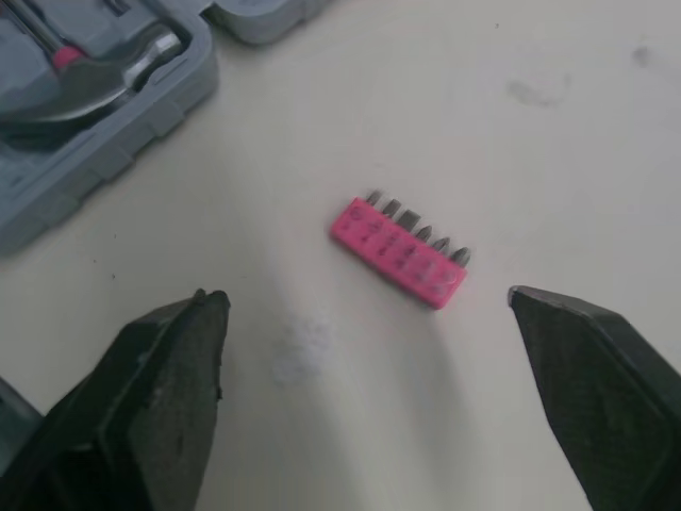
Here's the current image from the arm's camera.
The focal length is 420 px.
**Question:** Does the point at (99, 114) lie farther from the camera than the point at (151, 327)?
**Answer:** yes

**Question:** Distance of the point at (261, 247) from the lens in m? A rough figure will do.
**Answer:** approximately 0.15 m

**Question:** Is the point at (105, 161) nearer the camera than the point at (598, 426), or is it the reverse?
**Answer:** the point at (598, 426)

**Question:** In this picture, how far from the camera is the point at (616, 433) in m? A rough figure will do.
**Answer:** approximately 0.06 m

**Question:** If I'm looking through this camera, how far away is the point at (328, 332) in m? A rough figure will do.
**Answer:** approximately 0.15 m

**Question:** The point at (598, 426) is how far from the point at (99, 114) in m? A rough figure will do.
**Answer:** approximately 0.17 m

